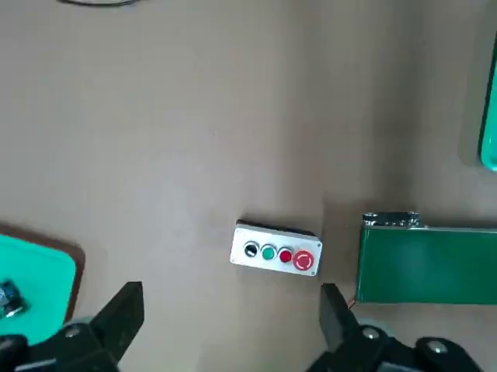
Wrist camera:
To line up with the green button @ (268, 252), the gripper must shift right.
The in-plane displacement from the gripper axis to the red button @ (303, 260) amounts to 10.1 centimetres right and 13.0 centimetres down.
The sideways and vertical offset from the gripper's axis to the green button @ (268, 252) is 3.6 centimetres right and 11.7 centimetres down.
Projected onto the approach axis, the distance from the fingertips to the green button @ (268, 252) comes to 39.9 centimetres.
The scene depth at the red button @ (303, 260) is 56.0 centimetres.
